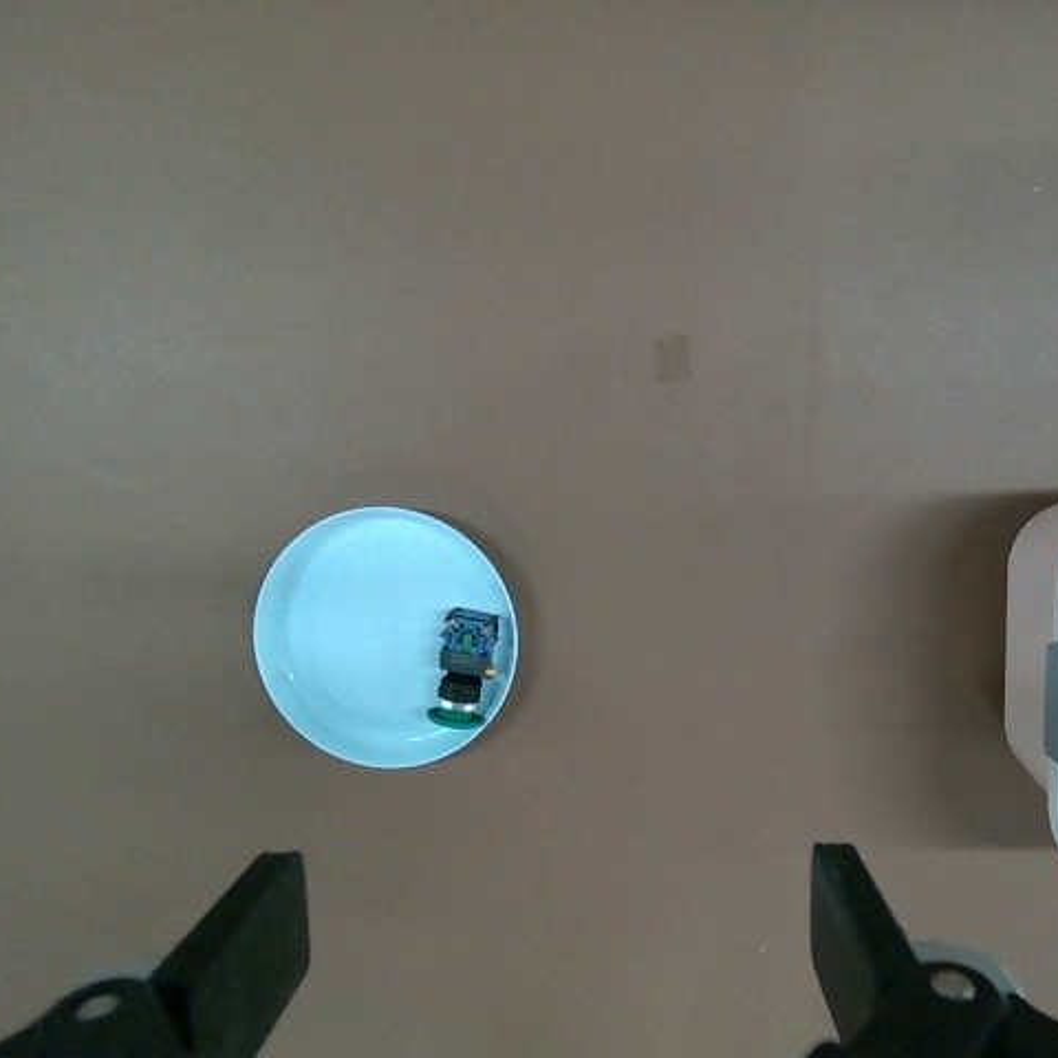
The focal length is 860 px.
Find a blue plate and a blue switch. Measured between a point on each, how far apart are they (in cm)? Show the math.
Blue plate: pixel (349, 640), depth ≈ 60.6 cm
Blue switch: pixel (468, 664), depth ≈ 57.6 cm
Gap in the image plane ≈ 9.1 cm
Depth gap = 60.6 − 57.6 = 3.0 cm
Distance = √(gap in the image plane² + depth gap²) = √(9.1² + 3.0²) = 9.6 cm
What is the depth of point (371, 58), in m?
0.56
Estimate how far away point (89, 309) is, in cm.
59.0
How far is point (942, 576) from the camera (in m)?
0.59
